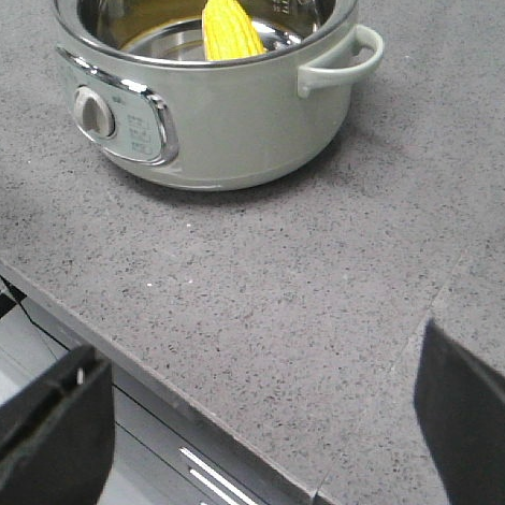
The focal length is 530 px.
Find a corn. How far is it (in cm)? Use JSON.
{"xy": [229, 34], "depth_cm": 43.7}
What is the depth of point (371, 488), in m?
0.306
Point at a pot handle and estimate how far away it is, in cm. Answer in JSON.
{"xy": [313, 77], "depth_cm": 35.9}
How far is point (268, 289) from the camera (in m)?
0.392
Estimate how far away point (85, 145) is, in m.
0.496
